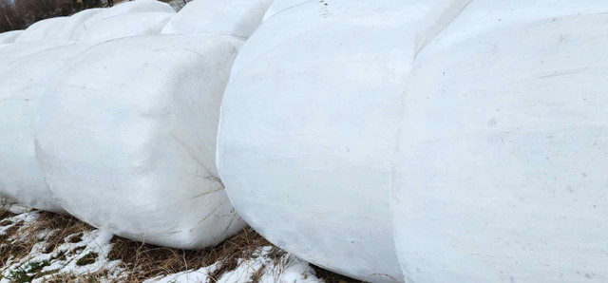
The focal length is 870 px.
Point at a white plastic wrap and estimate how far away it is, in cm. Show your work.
Location: (141, 138)
Endpoints: (131, 37), (152, 242)
Span in the image = sqrt((152 - 131)**2 + (242 - 37)**2) = 206 px
Real span ~ 118.0 cm
Depth = focal length * real span / span in the image = 870 * 118.0 / 206 = 498.3 cm
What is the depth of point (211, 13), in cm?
589.3
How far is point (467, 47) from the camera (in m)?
3.661
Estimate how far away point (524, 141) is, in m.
3.361
